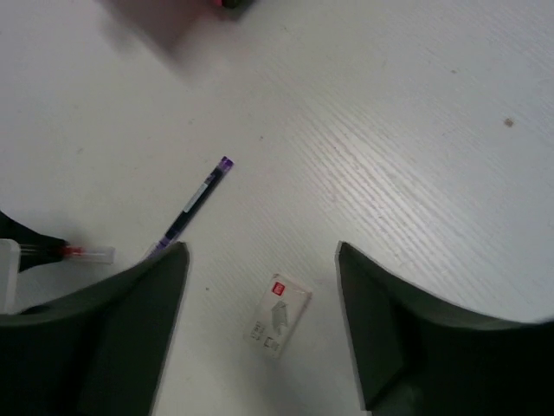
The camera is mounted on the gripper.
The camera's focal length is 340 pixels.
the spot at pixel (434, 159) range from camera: 25.2 centimetres
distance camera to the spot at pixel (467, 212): 24.2 centimetres
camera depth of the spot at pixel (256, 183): 28.4 centimetres
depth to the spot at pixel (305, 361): 25.5 centimetres
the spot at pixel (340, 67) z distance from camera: 28.0 centimetres
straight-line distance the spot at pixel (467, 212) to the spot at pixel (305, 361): 16.2 centimetres
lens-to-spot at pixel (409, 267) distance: 24.6 centimetres
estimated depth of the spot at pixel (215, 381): 27.0 centimetres
